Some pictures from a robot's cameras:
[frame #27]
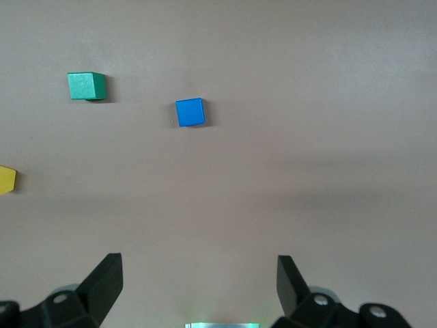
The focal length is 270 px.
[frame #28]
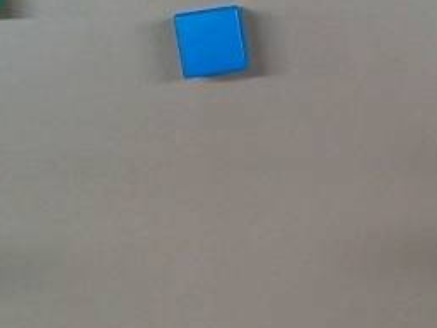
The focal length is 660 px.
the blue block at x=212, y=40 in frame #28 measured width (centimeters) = 5.5
